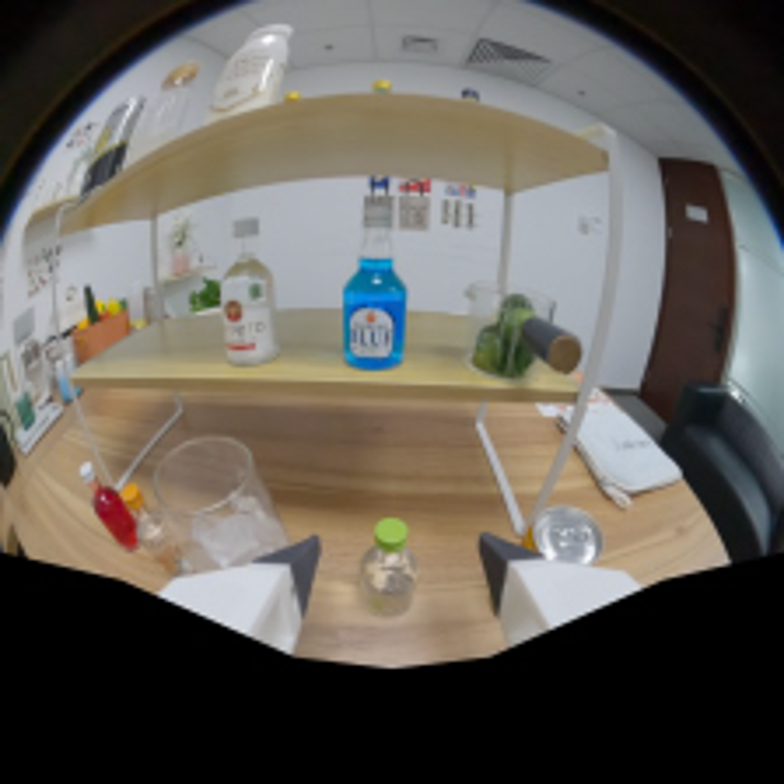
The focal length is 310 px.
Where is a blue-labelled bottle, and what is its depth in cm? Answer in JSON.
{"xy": [372, 299], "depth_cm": 16.8}
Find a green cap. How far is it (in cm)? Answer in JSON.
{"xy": [390, 533], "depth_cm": 15.3}
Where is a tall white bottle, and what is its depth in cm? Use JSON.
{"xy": [250, 288], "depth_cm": 16.7}
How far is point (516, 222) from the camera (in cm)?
166.6
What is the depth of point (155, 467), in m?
0.299
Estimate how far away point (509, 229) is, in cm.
29.7
